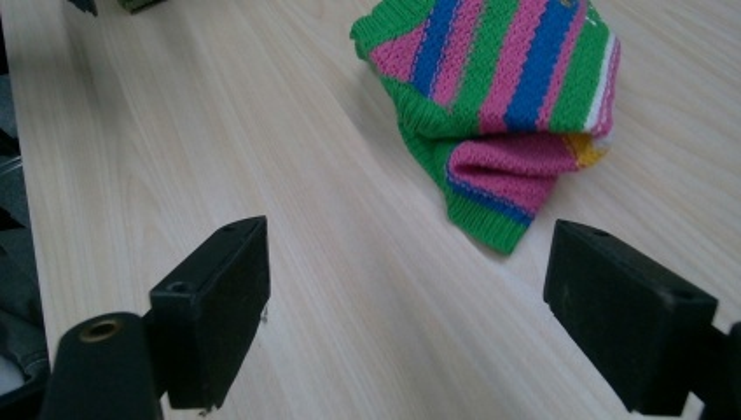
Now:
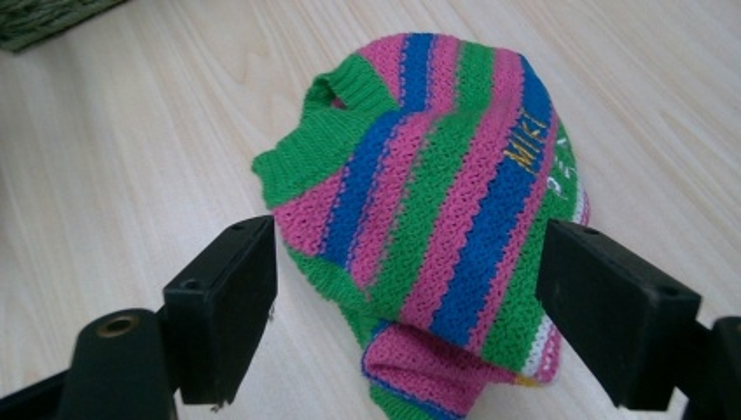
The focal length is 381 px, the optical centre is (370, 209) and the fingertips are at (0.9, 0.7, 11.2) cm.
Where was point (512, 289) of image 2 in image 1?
[569, 76]
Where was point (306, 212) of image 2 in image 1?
[398, 51]
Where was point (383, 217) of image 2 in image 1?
[457, 57]
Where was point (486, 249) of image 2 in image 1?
[544, 59]
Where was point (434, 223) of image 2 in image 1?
[499, 51]
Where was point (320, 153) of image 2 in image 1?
[408, 10]
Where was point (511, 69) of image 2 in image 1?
out of view
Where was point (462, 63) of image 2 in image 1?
out of view
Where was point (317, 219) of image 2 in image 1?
[406, 57]
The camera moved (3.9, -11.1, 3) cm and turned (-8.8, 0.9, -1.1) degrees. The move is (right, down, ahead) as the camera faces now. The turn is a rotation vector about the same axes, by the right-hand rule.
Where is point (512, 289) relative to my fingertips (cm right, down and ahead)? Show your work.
In image 1: (569, 76)
Lens distortion: small
Without the rotation = (569, 76) rotated by (8.8, -0.9, 1.1) degrees = (578, 12)
Shift in y = 12 - 289 = -277 px
Pixels from centre = 12 - 209 = -197 px
Depth = (focal length * move down - pixels from centre * move ahead) / shift = (381 * (-11.1) - (-197) * 3) / (-277) = (-4229.1 - (-591)) / (-277) = -3638.1 / (-277) = 13.1 cm
Right of the camera = (x - centre x) * depth / focal length = (512 - 370) * 13.1 / 381 = 4.9 cm
Down from the camera = (y - centre y) * depth / focal length = (289 - 209) * 13.1 / 381 = 2.8 cm
From the fingertips = (right, down, depth) - fingertips = (4.9, 2.8, 13.1) - (0.9, 0.7, 11.2) = (4.0, 2.1, 1.9) cm
Between the fingers? no
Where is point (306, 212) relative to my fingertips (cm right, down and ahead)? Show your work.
In image 1: (398, 51)
Lens distortion: small
Without the rotation = (398, 51) rotated by (8.8, -0.9, 1.1) degrees = (398, -22)
Shift in y = -22 - 212 = -234 px
Pixels from centre = -22 - 209 = -231 px
Depth = (focal length * move down - pixels from centre * move ahead) / shift = (381 * (-11.1) - (-231) * 3) / (-234) = (-4229.1 - (-693)) / (-234) = -3536.1 / (-234) = 15.1 cm
Right of the camera = (x - centre x) * depth / focal length = (306 - 370) * 15.1 / 381 = -2.5 cm
Down from the camera = (y - centre y) * depth / focal length = (212 - 209) * 15.1 / 381 = 0.1 cm
From the fingertips = (right, down, depth) - fingertips = (-2.5, 0.1, 15.1) - (0.9, 0.7, 11.2) = (-3.4, -0.6, 3.9) cm
Between the fingers? no
